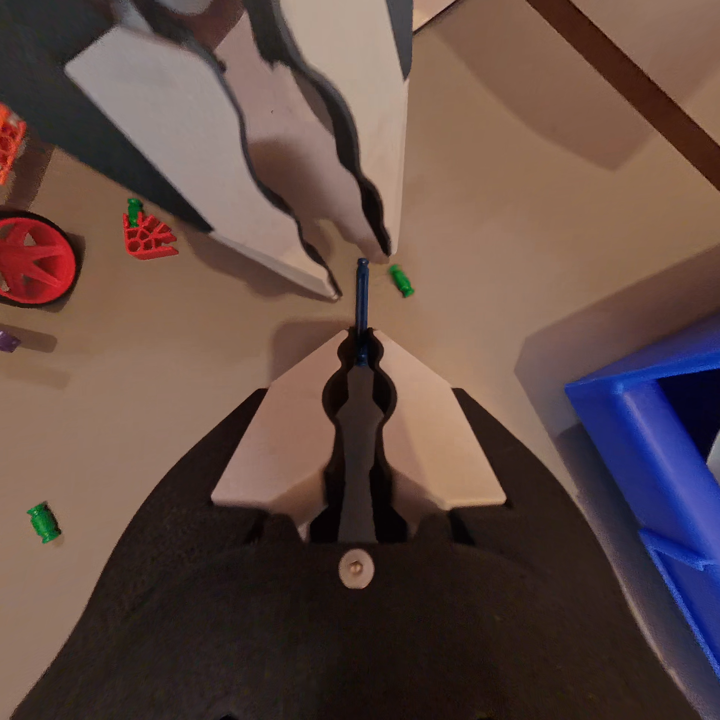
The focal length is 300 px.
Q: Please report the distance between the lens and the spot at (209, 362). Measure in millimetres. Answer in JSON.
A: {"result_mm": 154}
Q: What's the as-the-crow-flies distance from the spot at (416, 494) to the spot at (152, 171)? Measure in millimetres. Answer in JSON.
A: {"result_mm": 101}
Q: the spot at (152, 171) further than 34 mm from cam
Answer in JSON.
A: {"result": true}
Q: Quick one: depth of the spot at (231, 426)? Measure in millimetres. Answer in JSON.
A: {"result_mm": 81}
